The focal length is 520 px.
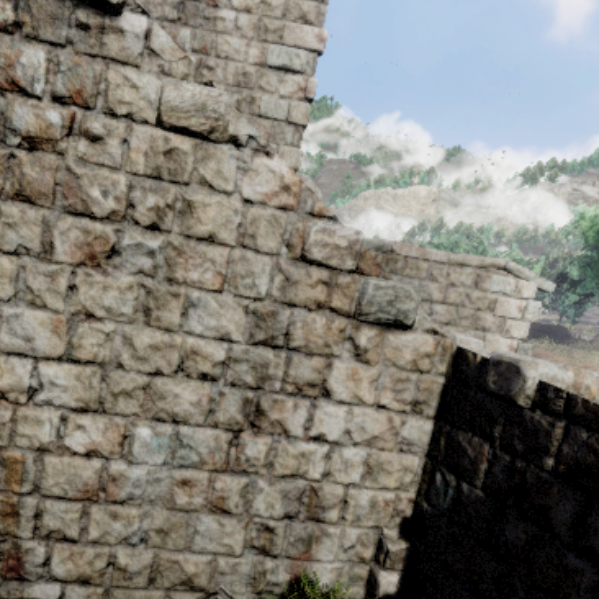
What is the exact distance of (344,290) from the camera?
19.2ft

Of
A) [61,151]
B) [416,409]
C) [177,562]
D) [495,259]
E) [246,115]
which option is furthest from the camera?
[495,259]

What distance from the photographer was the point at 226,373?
543cm

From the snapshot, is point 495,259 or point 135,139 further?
point 495,259

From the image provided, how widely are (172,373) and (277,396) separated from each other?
3.86ft

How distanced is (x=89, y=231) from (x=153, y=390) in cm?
169

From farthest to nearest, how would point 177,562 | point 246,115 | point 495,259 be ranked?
1. point 495,259
2. point 246,115
3. point 177,562

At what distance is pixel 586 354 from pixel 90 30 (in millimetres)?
45839

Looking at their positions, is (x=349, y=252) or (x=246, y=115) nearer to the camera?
(x=349, y=252)

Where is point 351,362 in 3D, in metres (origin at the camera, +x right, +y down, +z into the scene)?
(0.54, 0.72, 5.93)

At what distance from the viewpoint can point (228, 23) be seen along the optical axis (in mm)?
10002

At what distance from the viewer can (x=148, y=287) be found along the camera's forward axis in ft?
16.8

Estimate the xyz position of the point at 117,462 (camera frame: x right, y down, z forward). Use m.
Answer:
(-1.89, 1.68, 5.04)

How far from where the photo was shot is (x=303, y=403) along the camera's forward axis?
5754 millimetres

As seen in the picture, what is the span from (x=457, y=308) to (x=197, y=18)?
774cm

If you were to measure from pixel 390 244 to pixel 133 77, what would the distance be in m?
7.68

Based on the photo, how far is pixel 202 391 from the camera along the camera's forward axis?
5.34m

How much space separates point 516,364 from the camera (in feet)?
17.4

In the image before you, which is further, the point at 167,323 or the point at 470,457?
the point at 470,457

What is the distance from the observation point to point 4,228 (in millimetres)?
4626

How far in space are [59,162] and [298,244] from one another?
2478 mm

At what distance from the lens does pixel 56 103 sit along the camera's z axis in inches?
188

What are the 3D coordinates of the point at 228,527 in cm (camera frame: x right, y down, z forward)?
(-79, 254, 550)
